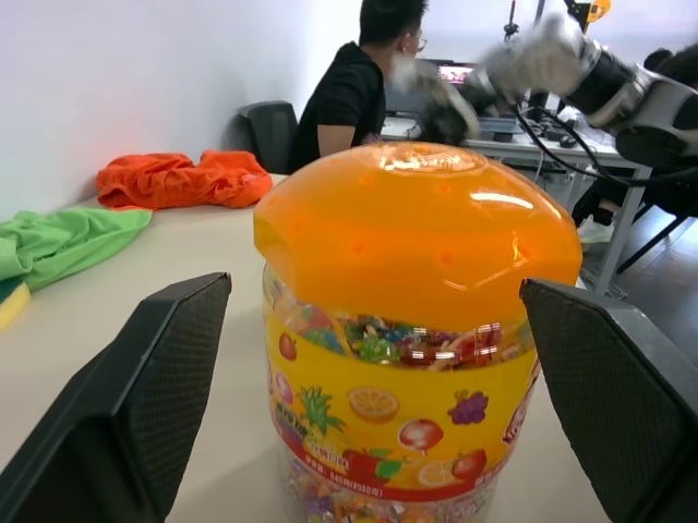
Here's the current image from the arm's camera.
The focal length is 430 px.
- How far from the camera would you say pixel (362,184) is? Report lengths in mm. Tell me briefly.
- Looks like 153 millimetres.
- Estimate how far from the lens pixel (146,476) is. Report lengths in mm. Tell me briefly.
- That's 62 millimetres.
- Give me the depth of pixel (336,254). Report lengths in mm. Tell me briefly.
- Close to 138 millimetres.
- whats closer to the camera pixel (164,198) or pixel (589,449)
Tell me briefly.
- Looks like pixel (589,449).
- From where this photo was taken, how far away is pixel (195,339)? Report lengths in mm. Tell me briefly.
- I'd say 79 millimetres.
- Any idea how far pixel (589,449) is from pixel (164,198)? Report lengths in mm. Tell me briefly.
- Looks like 723 millimetres.
